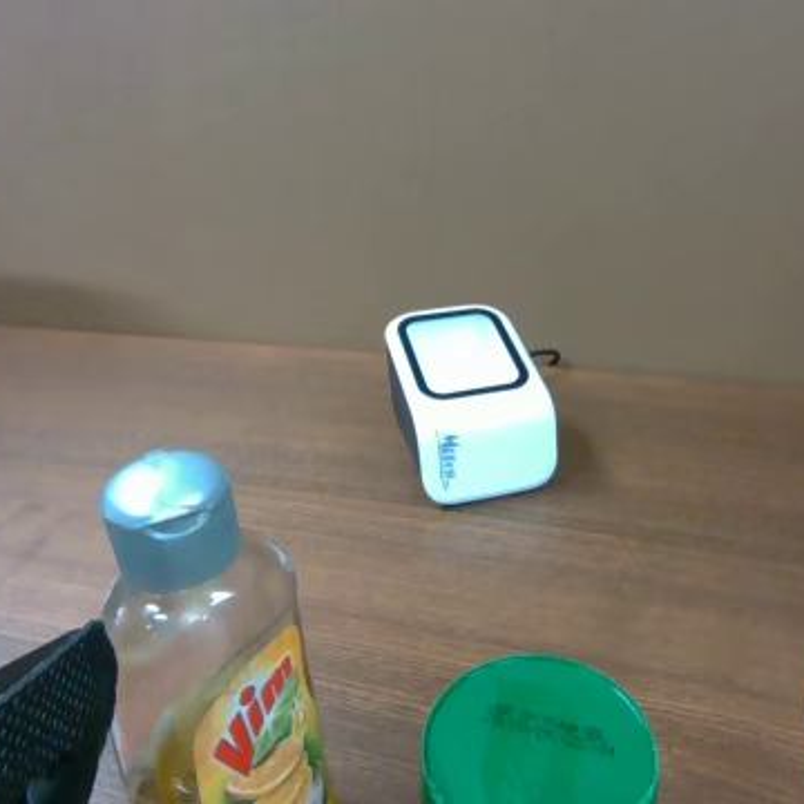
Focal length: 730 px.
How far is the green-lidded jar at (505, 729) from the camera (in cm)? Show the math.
True size ≈ 6.3 cm
Endpoints: (427, 729), (651, 729)
Size in the image = 651 - 427 = 224 px
Distance = focal length · true size / size in the image = 730 · 6.3 / 224 = 20.5 cm
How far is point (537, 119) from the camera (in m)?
0.56
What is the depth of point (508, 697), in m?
0.21
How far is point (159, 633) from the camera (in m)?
0.18
